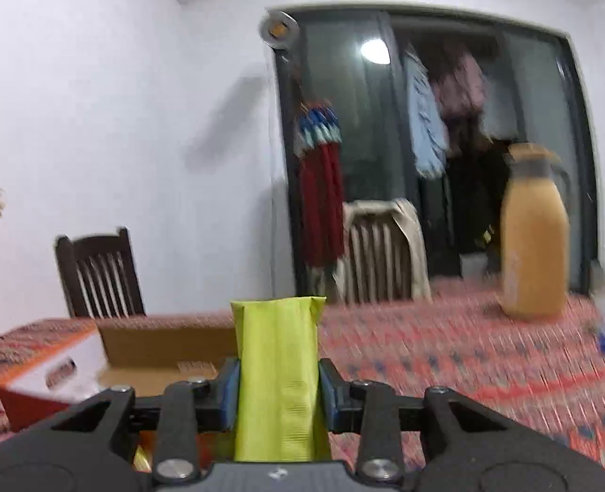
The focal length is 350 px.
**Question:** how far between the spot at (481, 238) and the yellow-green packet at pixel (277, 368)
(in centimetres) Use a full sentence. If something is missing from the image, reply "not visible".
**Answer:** The spot at (481, 238) and the yellow-green packet at pixel (277, 368) are 388 centimetres apart.

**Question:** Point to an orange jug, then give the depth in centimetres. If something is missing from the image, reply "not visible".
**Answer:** (533, 236), 51 centimetres

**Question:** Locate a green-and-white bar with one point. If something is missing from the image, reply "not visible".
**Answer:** not visible

